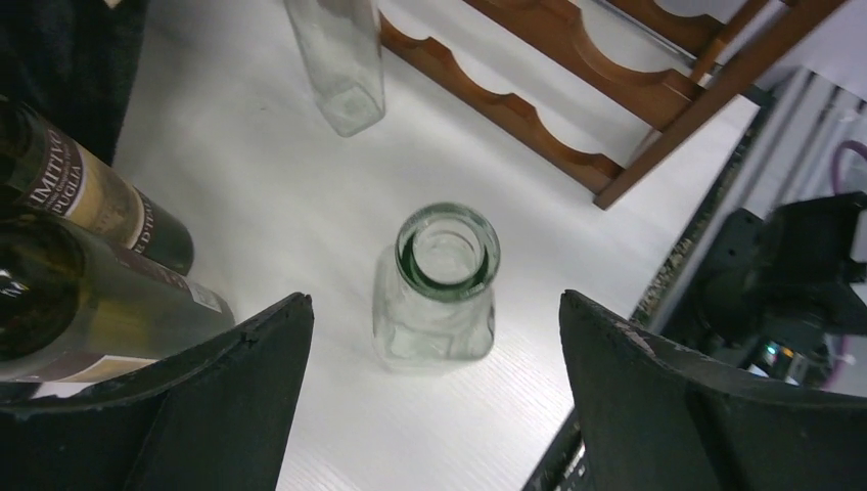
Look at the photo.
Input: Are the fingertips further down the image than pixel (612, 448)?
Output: No.
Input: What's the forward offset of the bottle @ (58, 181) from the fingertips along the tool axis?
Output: 8.8 centimeters.
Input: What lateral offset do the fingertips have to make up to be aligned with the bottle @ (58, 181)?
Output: Left by 19.2 centimeters.
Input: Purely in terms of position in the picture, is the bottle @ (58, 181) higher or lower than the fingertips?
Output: Higher.
